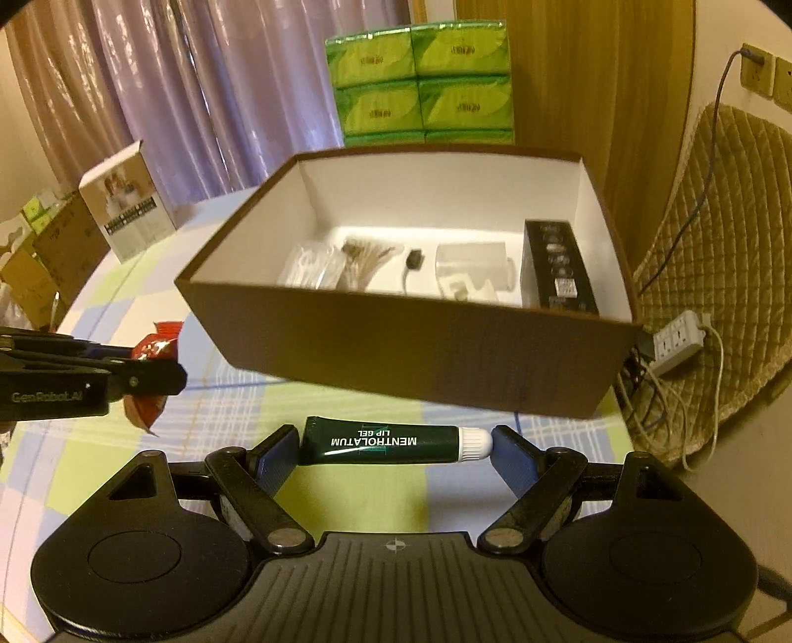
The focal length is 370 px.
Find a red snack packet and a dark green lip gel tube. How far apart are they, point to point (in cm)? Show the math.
Red snack packet: at (155, 344), depth ≈ 17.8 cm
Dark green lip gel tube: at (328, 440), depth ≈ 13.8 cm
Offset in the image plane ≈ 11.5 cm
Depth offset = 17.8 - 13.8 = 4.0 cm
Straight-line distance = √(offset in the image plane² + depth offset²) = √(11.5² + 4.0²) = 12.2 cm
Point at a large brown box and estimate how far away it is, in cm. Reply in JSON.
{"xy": [424, 346], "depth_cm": 24.4}
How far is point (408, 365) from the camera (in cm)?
26.7
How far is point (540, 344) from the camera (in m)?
0.213
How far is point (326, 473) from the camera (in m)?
0.275
